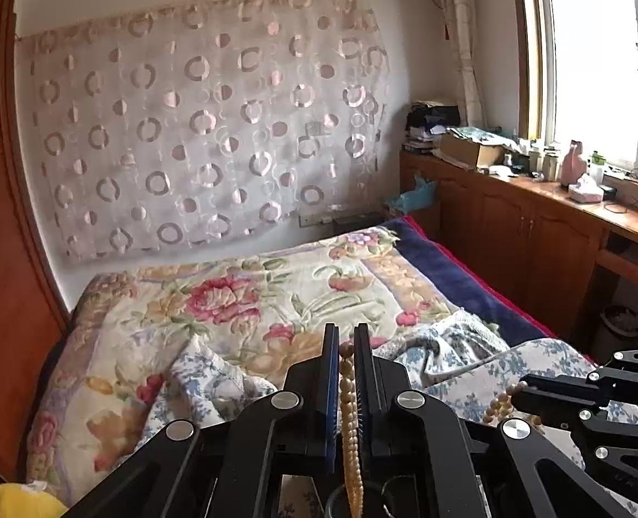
1. From the viewpoint of this shot, is point (453, 270) under 0.5 meters away?
No.
2. Depth to point (123, 15), please. Measure in m.
1.3 meters.
3. What's the depth of point (264, 362) in this frame? Measure in m.
0.9 meters.
